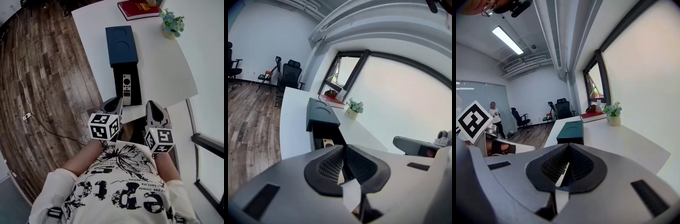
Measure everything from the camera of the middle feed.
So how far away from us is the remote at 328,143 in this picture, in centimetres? Around 25.3 cm.
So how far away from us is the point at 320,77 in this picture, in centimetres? Around 165.9 cm.
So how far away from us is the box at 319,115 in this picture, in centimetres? Around 30.7 cm.
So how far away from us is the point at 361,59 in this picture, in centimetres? Around 97.0 cm.
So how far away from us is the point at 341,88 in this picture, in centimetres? Around 128.1 cm.
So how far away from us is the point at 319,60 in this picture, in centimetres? Around 157.0 cm.
